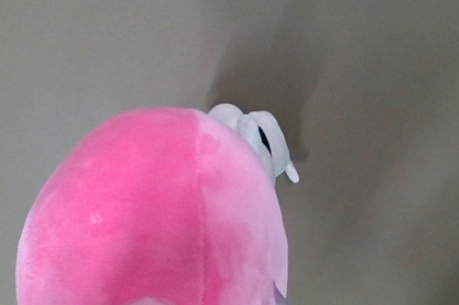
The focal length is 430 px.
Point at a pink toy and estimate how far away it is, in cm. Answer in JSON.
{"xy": [153, 249], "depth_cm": 17.1}
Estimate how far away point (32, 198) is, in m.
0.663
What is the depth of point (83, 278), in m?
0.169
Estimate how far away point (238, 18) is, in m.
0.502
